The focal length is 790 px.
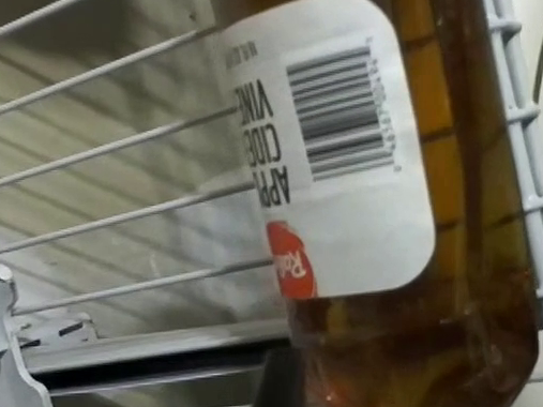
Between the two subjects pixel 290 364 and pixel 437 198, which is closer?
pixel 290 364

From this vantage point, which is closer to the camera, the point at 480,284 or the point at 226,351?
the point at 480,284

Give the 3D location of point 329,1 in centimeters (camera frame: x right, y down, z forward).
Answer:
(1.3, -4.2, 16.9)

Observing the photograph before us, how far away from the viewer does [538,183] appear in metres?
0.23

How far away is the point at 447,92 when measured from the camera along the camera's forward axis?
0.571ft

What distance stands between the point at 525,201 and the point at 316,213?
7.0cm

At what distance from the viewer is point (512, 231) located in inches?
7.45

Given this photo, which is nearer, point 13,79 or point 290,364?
point 290,364

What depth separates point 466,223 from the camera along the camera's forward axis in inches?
6.91

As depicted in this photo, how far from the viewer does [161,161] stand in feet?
1.78

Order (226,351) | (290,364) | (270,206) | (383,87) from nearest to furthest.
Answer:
(290,364), (383,87), (270,206), (226,351)

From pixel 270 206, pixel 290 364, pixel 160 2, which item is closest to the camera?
pixel 290 364

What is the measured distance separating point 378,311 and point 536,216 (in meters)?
0.07

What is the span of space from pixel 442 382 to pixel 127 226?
1.181 ft

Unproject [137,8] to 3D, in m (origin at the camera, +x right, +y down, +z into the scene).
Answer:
(-0.087, -0.129, 0.557)

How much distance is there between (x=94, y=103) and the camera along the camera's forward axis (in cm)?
53.0

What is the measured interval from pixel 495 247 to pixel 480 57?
45mm

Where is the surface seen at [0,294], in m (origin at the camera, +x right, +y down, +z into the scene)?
(-0.104, 0.036, 0.320)

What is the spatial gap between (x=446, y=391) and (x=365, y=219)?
48 millimetres

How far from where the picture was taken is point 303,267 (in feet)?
0.60

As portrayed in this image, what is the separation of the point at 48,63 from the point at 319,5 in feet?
1.22

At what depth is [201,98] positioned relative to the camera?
613 mm

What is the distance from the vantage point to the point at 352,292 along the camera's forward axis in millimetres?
176
